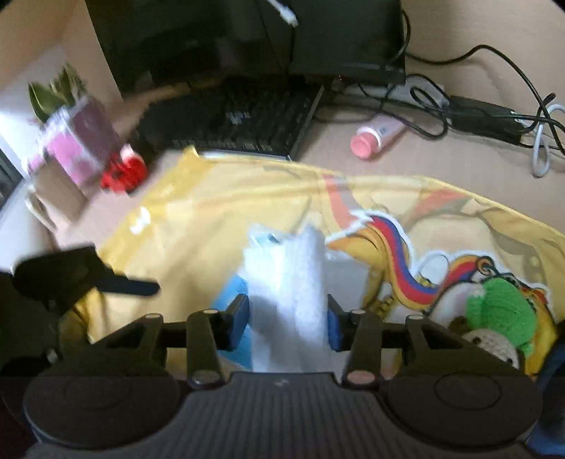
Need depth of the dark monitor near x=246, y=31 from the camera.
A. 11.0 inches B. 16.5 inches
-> A.
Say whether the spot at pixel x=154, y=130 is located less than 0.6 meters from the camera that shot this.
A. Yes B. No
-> A.
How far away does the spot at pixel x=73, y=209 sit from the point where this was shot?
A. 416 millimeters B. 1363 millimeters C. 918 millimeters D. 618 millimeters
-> A.
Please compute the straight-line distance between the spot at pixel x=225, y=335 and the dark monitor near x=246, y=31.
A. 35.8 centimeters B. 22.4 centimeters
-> A.
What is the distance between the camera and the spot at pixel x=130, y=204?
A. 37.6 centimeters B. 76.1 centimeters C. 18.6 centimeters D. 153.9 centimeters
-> A.
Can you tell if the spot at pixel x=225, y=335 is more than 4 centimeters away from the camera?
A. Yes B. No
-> A.
